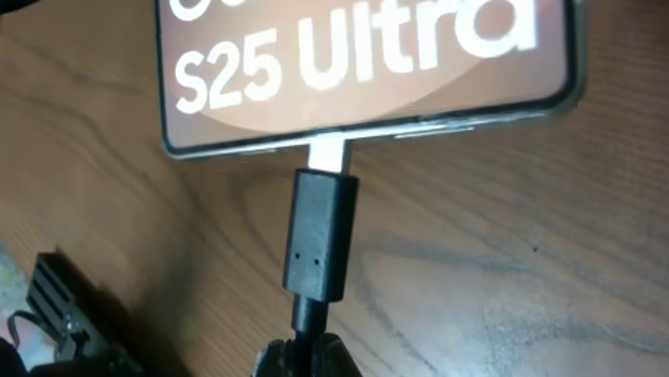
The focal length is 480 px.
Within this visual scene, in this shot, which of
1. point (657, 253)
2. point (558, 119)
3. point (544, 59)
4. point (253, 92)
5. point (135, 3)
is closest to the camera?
point (544, 59)

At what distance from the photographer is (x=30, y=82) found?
22.78 inches

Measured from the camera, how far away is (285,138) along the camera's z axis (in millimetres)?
84

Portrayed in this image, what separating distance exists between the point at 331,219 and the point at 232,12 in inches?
1.66

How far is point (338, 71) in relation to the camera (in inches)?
3.11

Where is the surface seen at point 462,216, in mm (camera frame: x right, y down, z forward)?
(66, 15, 258)

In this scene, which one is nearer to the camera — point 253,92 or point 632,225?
point 253,92

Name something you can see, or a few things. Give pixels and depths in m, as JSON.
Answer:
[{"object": "phone", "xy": [368, 28], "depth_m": 0.076}]

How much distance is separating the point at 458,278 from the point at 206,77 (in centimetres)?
19.8

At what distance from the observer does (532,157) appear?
242mm

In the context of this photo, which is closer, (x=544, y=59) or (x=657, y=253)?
(x=544, y=59)

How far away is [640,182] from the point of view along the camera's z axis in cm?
21.8

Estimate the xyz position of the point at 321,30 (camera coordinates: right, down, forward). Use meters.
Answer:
(-0.002, -0.026, 0.080)

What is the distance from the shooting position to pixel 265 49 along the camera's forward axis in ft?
0.279

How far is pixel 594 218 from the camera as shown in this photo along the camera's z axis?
0.738 feet

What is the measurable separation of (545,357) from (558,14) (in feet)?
0.667

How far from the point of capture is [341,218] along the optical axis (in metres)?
0.088
